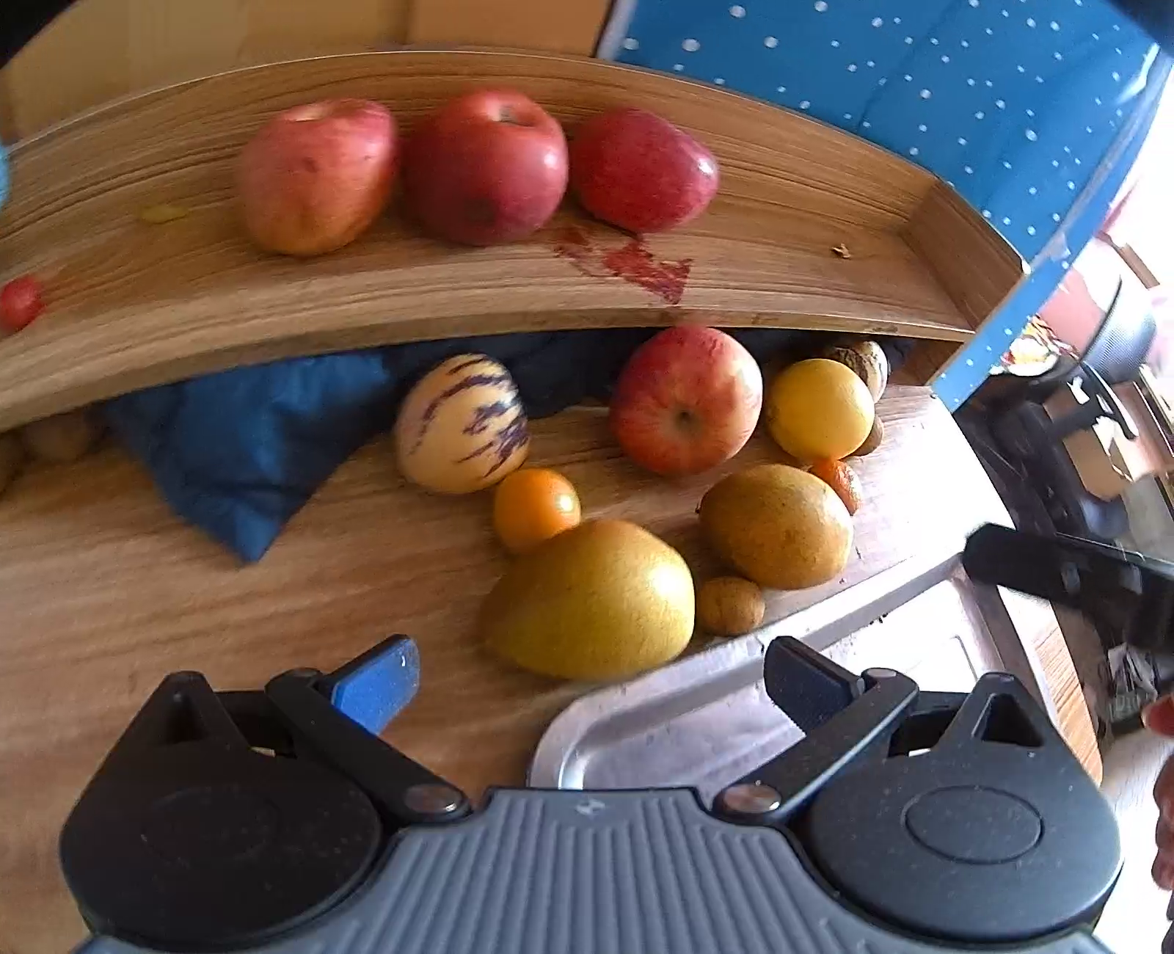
[request] Distance from the table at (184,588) to the large yellow pear at (591,599)? Measure in m.
[reply] About 0.160 m.
[request] Width of the large yellow pear please. Measure in m.
[reply] About 0.073 m.
[request] How far is the metal tray at (698,720) from the yellow citrus at (820,409)? Measure in m.
[reply] About 0.162 m.
[request] Of the wooden shelf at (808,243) and the table, which sits deeper in the scene?
[reply] The wooden shelf.
